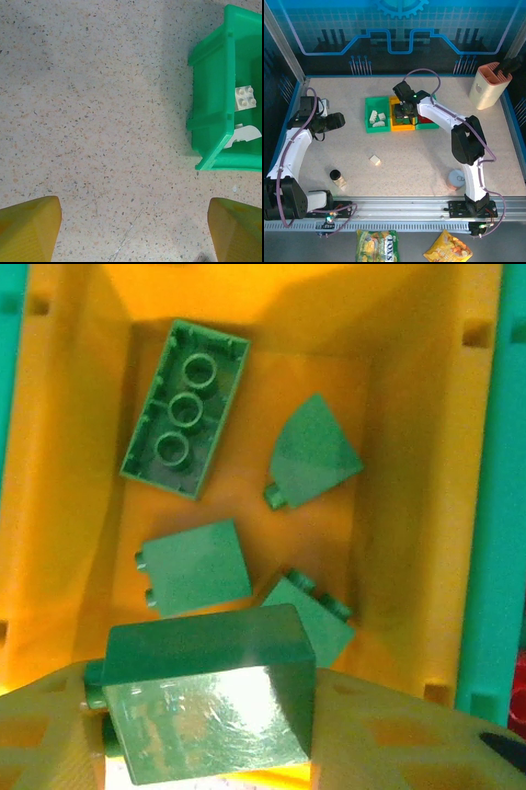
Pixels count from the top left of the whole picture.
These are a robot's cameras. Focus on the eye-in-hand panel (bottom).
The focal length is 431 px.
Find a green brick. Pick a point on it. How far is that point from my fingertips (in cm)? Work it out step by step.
Where the fingertips would meet: pixel (206, 690), depth ≈ 9.3 cm
Green brick: pixel (211, 703), depth ≈ 7.7 cm
Forward = object depth − fingertip depth = 7.7 − 9.3 = -1.6 cm
Right of the fingertips ≈ 0.1 cm
Down from the fingertips ≈ -0.4 cm
Distance = √(forward² + right² + down²) = √((-1.6)² + 0.1² + (-0.4)²) = 1.7 cm
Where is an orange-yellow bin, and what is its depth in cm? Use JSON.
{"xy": [405, 516], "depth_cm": 12.2}
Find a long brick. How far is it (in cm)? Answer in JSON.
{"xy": [184, 410], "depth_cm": 17.5}
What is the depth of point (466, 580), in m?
0.102
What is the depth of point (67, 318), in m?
0.121
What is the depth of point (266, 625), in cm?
8.2
